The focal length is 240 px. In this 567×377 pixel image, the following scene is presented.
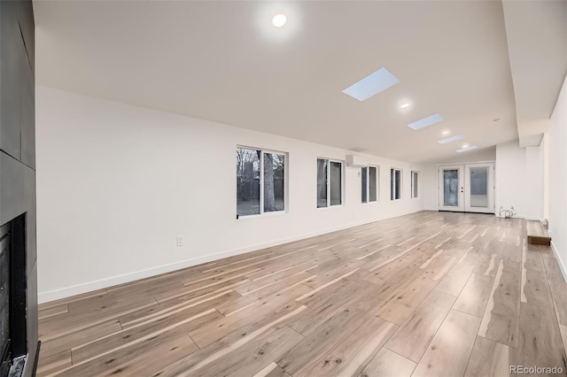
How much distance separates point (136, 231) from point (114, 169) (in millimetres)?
776

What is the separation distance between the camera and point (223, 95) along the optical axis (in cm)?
292

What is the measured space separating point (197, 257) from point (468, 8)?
407 centimetres

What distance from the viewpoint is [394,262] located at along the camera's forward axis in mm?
3488

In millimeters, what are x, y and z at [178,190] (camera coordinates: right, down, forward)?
(-1431, 30, 3215)

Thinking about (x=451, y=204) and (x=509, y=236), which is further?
(x=451, y=204)

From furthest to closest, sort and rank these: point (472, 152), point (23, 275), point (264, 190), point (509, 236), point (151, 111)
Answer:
1. point (472, 152)
2. point (509, 236)
3. point (264, 190)
4. point (151, 111)
5. point (23, 275)

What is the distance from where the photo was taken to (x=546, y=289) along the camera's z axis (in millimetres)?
2568

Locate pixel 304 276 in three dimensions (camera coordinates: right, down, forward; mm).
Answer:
(262, 1108, 2965)

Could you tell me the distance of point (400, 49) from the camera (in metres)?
2.53

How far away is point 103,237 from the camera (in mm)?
2643

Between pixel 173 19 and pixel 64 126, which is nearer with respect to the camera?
pixel 173 19

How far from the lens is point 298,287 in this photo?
8.71 feet

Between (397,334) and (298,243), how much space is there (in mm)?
2836

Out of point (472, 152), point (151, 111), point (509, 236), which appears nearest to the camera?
point (151, 111)

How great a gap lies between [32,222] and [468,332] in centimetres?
319

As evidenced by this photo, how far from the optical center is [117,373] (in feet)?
4.80

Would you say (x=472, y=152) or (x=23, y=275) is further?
(x=472, y=152)

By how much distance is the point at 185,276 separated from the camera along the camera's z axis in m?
2.97

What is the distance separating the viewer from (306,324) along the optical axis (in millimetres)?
1949

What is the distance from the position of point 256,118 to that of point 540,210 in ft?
29.6

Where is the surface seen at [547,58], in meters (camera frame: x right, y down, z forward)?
(2.67, -1.31, 2.38)

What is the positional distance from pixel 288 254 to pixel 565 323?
117 inches
